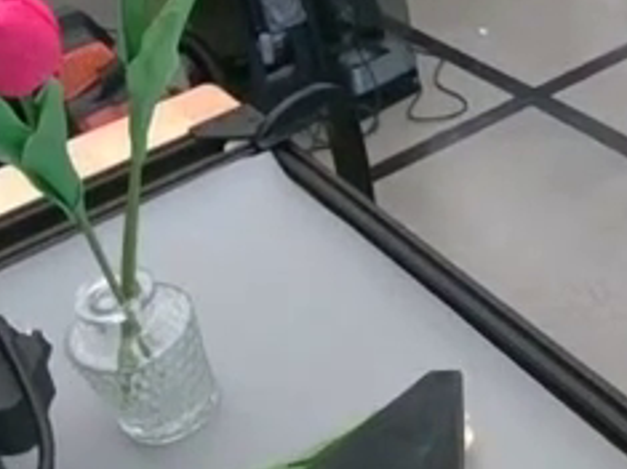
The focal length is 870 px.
Prompt: Estimate how far from the lens the point at (196,94) is. Reply in plain English.
Response: I'd say 0.913 m.

Prompt: Who is nearer to the camera, the point at (569,163) or the point at (116,313)? Reply in plain English.
Response: The point at (116,313), I think.

Prompt: Straight-line distance, the point at (470,259) to the point at (116,313)? Reply in plain English.
Response: That's roughly 1.475 m.

Prompt: Estimate depth: the point at (470,259). Reply in plain English.
Response: Approximately 1.915 m.

Prompt: How much depth separates the point at (292,385) from the point at (513,107)? Reply in plain English.
Response: About 1.822 m further away.

Prompt: Estimate depth: the point at (68,347). Reply in plain English.
Response: About 0.525 m.

